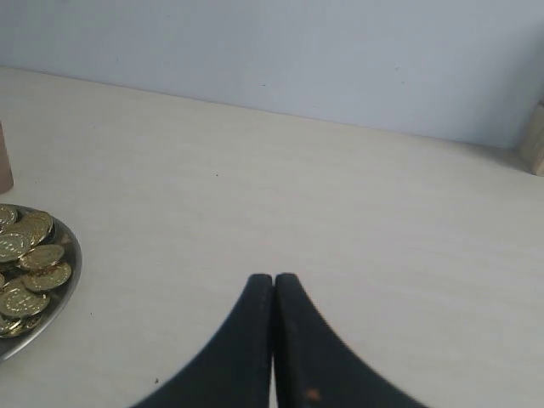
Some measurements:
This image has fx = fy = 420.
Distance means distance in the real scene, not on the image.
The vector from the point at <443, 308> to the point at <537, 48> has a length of 41 centimetres.
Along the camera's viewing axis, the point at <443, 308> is 37 centimetres out.
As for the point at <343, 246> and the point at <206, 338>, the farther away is the point at <343, 246>.
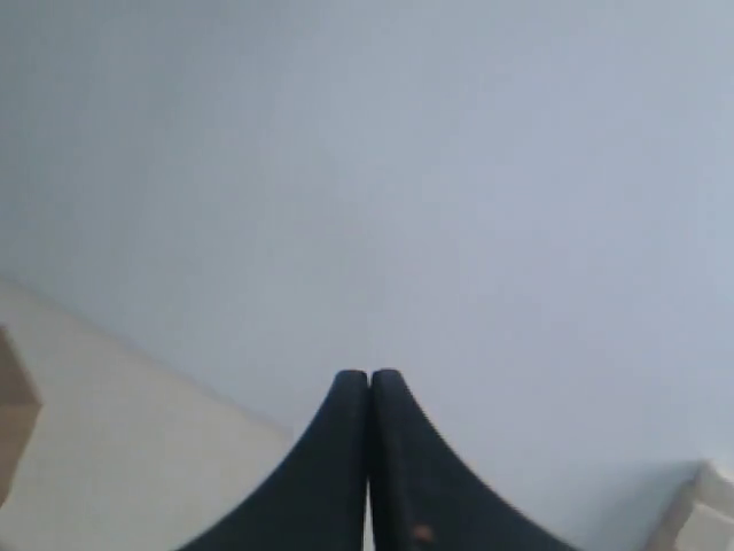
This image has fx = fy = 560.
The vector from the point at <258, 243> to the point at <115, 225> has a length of 22 centimetres.
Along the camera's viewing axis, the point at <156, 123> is 77 centimetres out.
